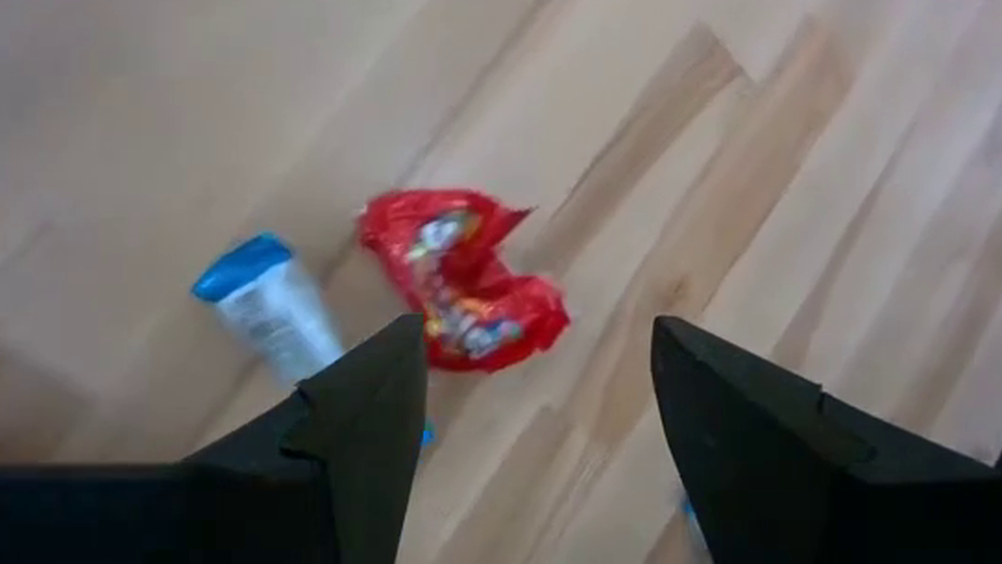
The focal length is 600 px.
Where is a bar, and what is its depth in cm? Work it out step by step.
Pixel: (270, 300)
Endpoints: (246, 339), (310, 277)
Size in pixels = sqrt((310 - 246)**2 + (339 - 277)**2) = 89 px
Real size ~ 2.7 cm
Depth = focal length * real size / size in pixels = 600 * 2.7 / 89 = 18.2 cm
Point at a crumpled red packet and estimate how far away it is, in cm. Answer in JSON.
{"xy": [466, 280], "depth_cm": 20.3}
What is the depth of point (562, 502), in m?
0.245
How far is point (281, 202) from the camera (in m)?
0.197
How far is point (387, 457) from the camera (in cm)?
7.7
